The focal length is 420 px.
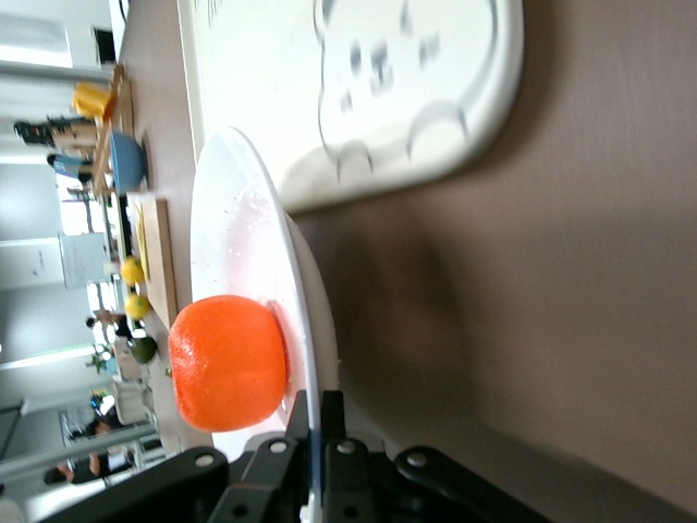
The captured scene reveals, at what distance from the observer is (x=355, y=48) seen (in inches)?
7.37

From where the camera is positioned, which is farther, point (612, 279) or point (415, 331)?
point (415, 331)

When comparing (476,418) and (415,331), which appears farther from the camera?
(415,331)

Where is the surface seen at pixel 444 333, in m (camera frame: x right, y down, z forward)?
(0.036, 0.027, 0.164)

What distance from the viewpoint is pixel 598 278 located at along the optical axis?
11.0 cm

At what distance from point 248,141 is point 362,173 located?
0.052 metres

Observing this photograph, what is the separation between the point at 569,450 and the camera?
0.405ft

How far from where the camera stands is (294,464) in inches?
4.39

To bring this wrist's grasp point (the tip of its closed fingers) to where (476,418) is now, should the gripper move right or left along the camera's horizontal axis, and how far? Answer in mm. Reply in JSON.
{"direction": "right", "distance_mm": 57}

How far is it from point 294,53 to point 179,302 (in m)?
0.576

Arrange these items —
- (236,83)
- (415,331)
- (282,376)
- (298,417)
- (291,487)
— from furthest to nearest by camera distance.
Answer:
(236,83)
(282,376)
(415,331)
(298,417)
(291,487)

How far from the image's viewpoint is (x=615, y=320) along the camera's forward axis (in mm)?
108

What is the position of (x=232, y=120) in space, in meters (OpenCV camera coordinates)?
(-0.099, -0.119, 0.351)

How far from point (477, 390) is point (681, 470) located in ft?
0.204

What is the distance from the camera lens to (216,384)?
0.198 meters

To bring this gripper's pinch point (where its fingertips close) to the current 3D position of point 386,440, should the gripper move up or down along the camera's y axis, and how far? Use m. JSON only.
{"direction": "down", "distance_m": 0.028}

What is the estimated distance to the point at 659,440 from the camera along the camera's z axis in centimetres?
10.2

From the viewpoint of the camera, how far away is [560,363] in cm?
12.3

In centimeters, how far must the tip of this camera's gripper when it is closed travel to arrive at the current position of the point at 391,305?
5.7

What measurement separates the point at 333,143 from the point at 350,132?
0.017 m

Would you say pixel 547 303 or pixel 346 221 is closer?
pixel 547 303

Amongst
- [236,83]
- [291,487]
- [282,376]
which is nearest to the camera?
[291,487]

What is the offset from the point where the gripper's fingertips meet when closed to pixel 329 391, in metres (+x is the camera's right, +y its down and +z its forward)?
(0.003, -0.015, -0.016)

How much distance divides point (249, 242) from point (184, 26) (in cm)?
30.6

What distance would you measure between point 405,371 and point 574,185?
10.9 centimetres

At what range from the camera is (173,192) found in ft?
2.102

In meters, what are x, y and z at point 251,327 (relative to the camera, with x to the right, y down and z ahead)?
(-0.051, 0.033, 0.215)
